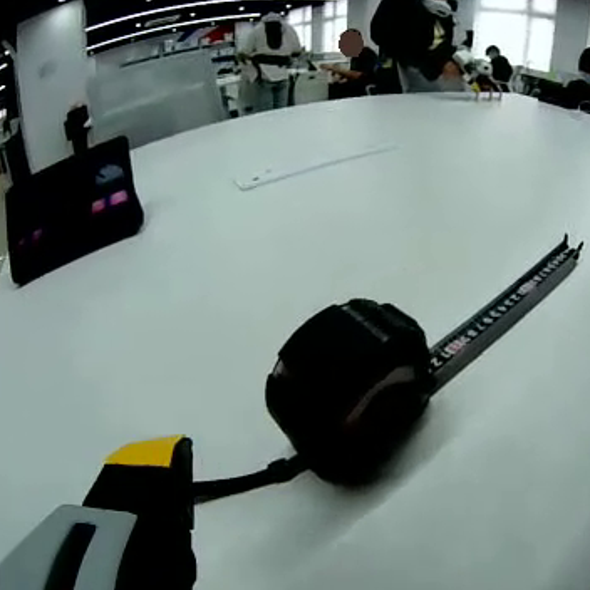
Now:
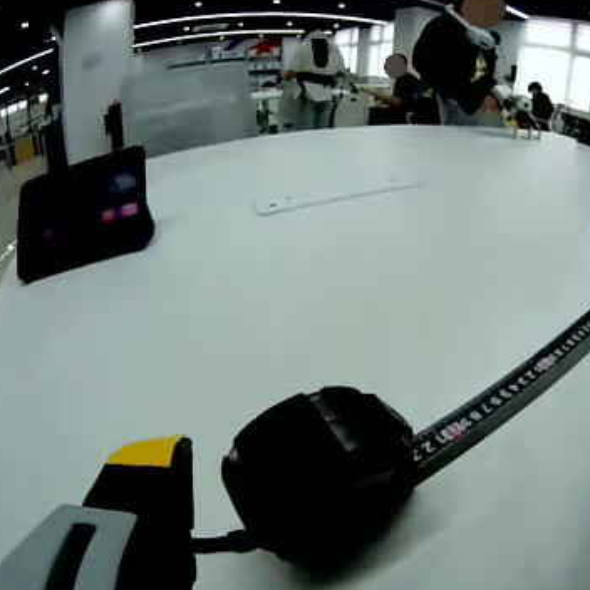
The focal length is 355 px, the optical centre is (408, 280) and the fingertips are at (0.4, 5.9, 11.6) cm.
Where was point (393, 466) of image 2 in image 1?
[414, 365]
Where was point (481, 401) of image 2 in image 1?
[475, 321]
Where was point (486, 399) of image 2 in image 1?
[479, 319]
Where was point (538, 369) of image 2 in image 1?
[521, 292]
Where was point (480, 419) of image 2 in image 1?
[476, 336]
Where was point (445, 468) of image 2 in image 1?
[452, 380]
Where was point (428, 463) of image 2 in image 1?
[438, 374]
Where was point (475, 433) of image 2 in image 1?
[473, 348]
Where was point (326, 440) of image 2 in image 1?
[363, 336]
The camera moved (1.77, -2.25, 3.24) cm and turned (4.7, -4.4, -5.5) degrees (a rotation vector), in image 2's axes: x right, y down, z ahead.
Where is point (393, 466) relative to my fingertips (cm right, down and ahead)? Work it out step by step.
Same point in image 1: (414, 365)
Lens distortion: too large to triangulate
Estimated depth ≈ 12.7 cm
Right of the camera ≈ -0.6 cm
Down from the camera ≈ 7.4 cm
Offset = (right, down, depth) − fingertips = (-0.6, 7.4, 12.7) − (0.4, 5.9, 11.6) = (-1.0, 1.5, 1.1) cm
Between the fingers? maybe
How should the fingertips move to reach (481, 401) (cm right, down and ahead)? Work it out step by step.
Same point in image 1: (475, 321)
Lens distortion: too large to triangulate
Estimated depth ≈ 22.6 cm
Right of the camera ≈ 4.9 cm
Down from the camera ≈ 8.2 cm
Offset = (right, down, depth) − fingertips = (4.9, 8.2, 22.6) − (0.4, 5.9, 11.6) = (4.5, 2.3, 11.0) cm
Between the fingers? no
